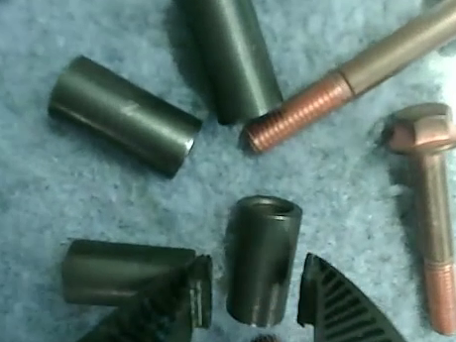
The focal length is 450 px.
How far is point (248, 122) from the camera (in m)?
0.123
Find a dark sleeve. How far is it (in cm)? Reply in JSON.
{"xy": [261, 246], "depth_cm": 12.0}
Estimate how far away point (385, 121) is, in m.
0.127
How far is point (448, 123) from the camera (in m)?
0.114
